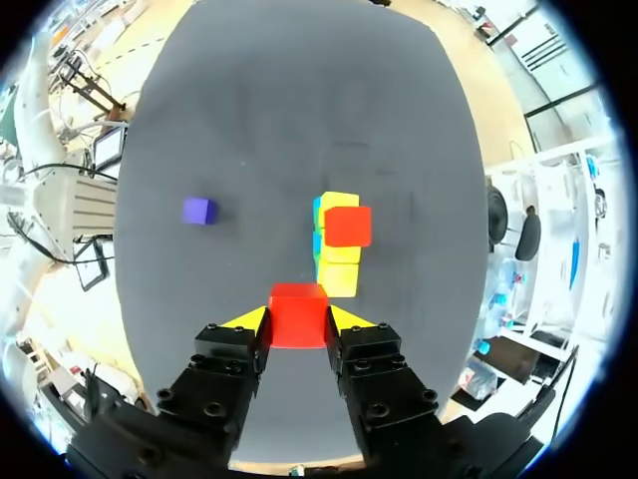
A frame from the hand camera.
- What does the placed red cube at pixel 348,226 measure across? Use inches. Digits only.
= 1.4
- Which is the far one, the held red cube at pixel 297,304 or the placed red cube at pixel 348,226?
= placed red cube
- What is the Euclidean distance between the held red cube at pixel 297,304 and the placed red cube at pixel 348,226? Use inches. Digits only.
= 2.9
